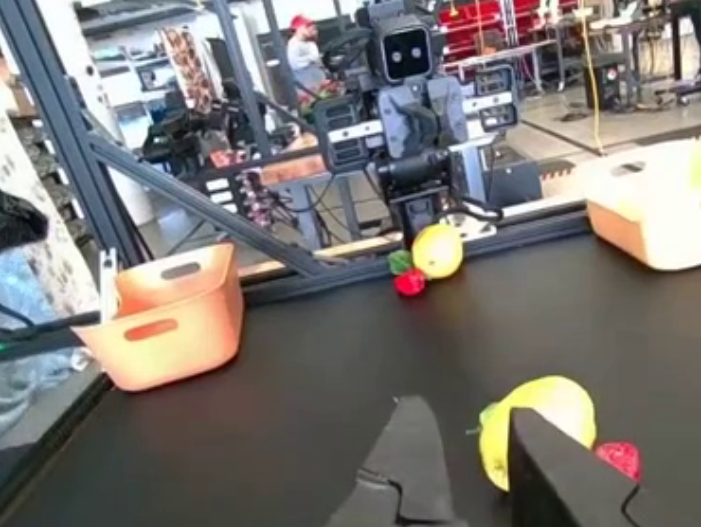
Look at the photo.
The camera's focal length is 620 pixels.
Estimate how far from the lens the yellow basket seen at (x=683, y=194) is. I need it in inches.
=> It's 21.3 inches away.
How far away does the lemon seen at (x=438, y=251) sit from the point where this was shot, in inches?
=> It's about 26.6 inches away.
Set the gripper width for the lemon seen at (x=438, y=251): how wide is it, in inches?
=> Approximately 2.2 inches.
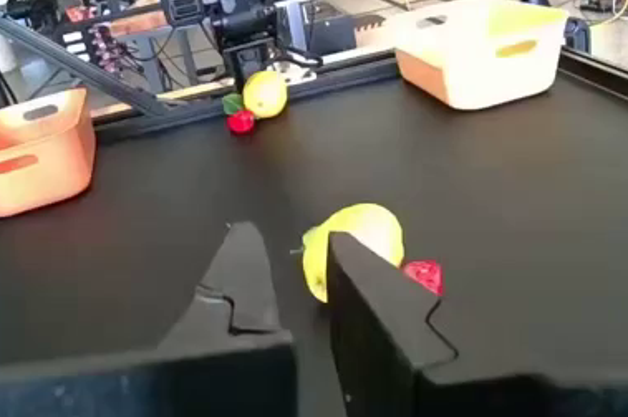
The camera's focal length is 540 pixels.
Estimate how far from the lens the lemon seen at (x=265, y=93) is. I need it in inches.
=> It's 26.6 inches away.
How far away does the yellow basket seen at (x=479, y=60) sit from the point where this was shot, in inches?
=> It's about 21.6 inches away.
